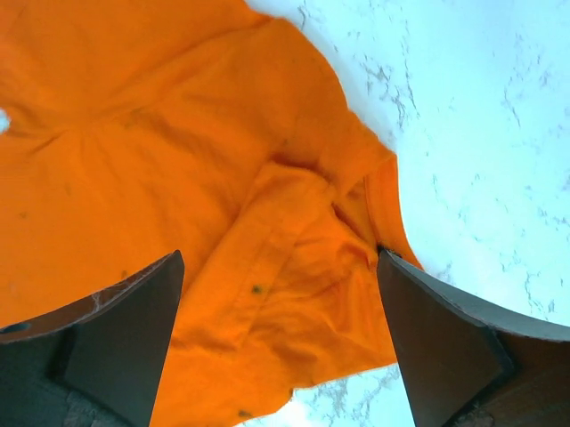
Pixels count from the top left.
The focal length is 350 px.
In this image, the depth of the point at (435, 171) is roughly 25.6 centimetres.
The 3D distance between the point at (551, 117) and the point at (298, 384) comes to 28.2 centimetres.
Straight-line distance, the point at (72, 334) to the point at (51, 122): 24.0 centimetres.
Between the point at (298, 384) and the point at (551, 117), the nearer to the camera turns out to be the point at (551, 117).
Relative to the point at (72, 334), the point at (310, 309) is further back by 20.7 centimetres.
